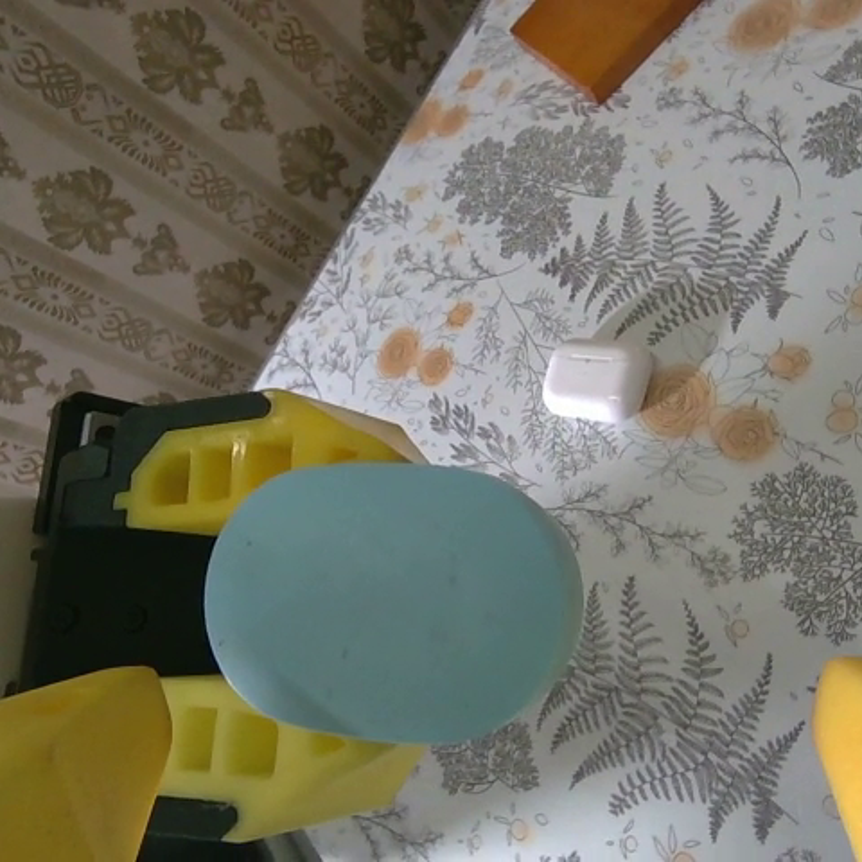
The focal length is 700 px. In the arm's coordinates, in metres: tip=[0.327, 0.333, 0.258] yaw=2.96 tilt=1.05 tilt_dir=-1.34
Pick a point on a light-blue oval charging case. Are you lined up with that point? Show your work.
Light-blue oval charging case: at (392, 602)
Going straight down, the gripper lands at: (491, 697)
Offset right in the image ≈ -0.012 m
Offset up in the image ≈ 0.013 m
Image right, in the arm's axes = (cos(yaw), sin(yaw)) = (cos(2.96), sin(2.96)) = (-0.984, 0.181)
Image up, in the arm's axes = (-sin(yaw), cos(yaw)) = (-0.181, -0.984)
Move = offset right * image right + offset up * image up = -0.012 * (-0.984, 0.181) + 0.013 * (-0.181, -0.984) = (0.009, -0.015) m
Goal = tip + move = (0.327, 0.333) + (0.009, -0.015) = (0.336, 0.318) m
Distance to move = sqrt(0.009^2 + (-0.015)^2) = 0.017 m
Lined up (within 0.02 m)? 0.017 < 0.02, so yes
